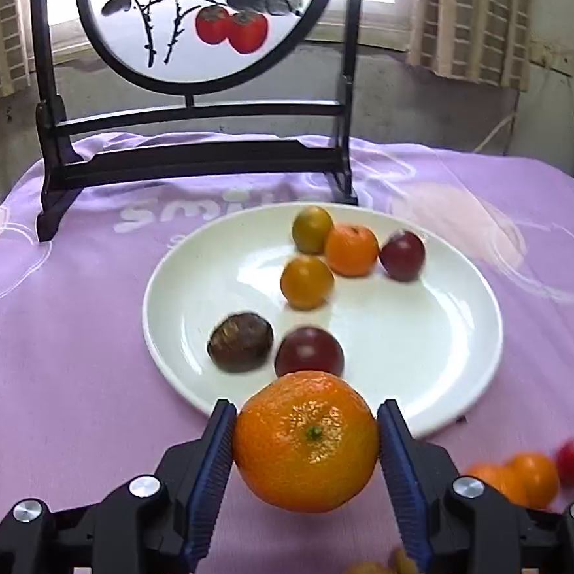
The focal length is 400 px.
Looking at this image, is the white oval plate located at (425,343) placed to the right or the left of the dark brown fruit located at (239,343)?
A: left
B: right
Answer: B
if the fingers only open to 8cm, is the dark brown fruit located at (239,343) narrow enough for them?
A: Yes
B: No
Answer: A
